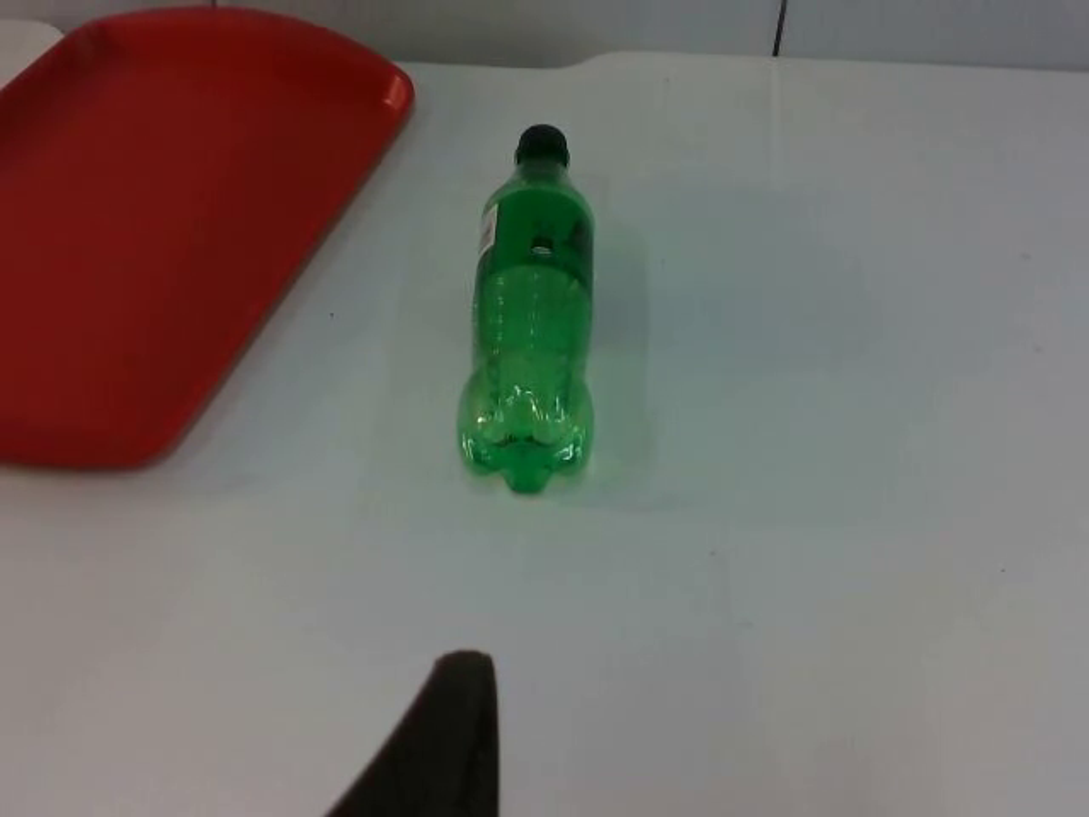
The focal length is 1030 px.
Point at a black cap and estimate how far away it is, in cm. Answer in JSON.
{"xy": [541, 143], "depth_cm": 59.4}
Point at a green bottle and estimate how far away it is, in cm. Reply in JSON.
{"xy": [528, 409], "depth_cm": 44.9}
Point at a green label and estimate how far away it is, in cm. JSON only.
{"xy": [541, 228], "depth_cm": 51.3}
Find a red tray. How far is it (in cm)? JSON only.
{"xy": [188, 148], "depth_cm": 65.5}
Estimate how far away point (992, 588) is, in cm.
44.7
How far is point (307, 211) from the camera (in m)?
0.614
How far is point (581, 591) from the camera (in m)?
0.448
